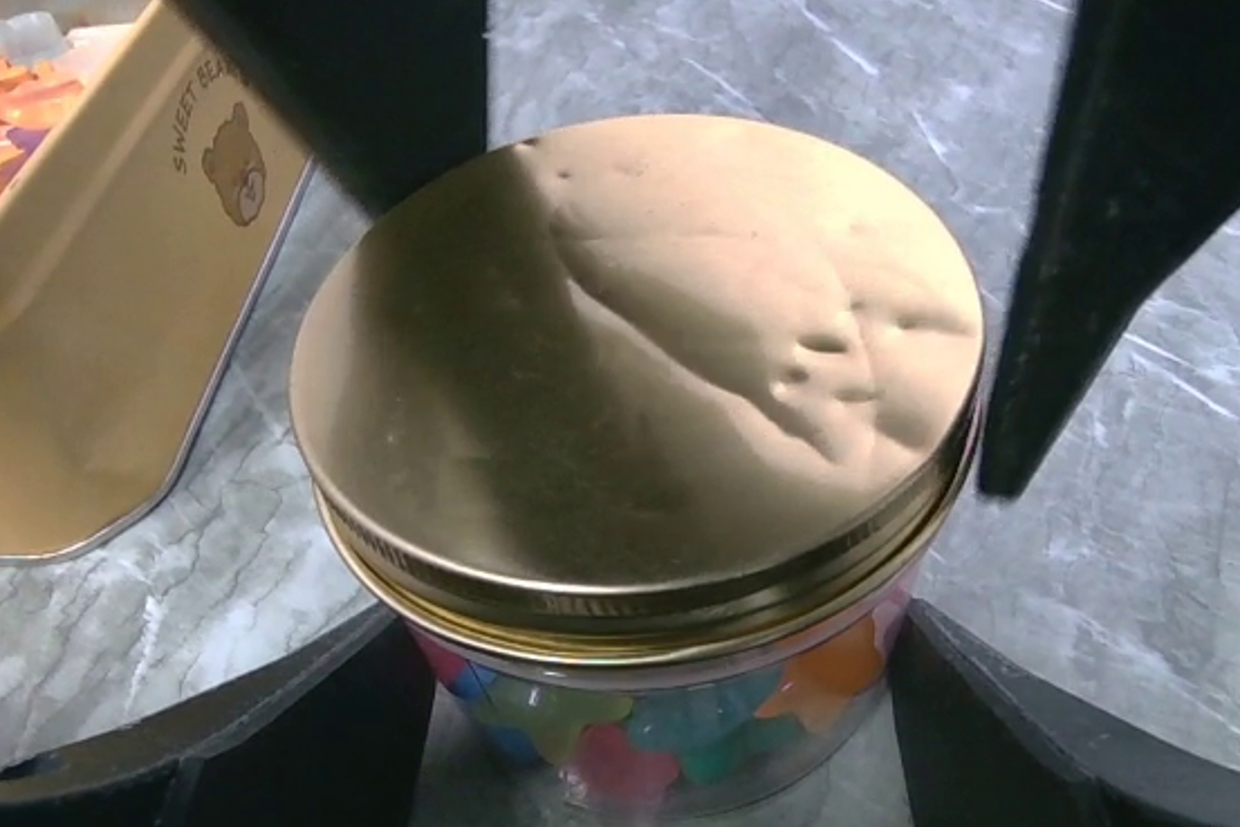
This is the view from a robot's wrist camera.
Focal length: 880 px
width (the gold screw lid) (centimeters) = 8
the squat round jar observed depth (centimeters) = 10
